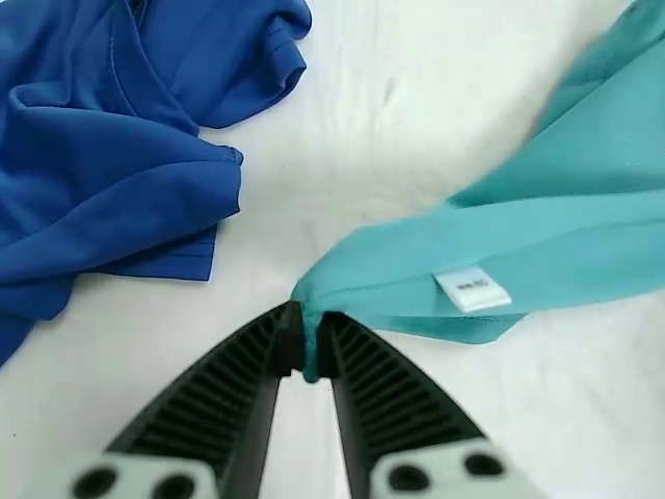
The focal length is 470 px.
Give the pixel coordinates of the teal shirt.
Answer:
[521,239]

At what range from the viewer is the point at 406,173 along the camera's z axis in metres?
0.21

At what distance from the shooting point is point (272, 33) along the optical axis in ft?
0.64

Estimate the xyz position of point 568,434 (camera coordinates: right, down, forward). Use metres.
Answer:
(0.097, 0.076, 0.194)

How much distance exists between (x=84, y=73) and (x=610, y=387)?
10.31 inches

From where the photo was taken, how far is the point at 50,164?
20.2cm

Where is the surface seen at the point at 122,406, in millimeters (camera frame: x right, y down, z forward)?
(-102, 77, 228)

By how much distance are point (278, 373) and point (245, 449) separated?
1.26 inches

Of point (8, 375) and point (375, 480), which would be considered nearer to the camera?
point (375, 480)

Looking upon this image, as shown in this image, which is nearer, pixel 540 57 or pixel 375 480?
pixel 375 480

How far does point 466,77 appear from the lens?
8.06 inches

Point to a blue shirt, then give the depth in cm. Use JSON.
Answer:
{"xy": [94, 157], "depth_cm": 19.5}

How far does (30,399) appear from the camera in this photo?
237 mm

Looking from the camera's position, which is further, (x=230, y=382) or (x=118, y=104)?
(x=118, y=104)

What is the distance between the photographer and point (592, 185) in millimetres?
172

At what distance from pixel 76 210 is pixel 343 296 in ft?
0.42

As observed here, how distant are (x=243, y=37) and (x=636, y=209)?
0.16 metres

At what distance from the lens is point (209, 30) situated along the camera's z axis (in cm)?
19.5

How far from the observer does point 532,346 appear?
0.20 meters
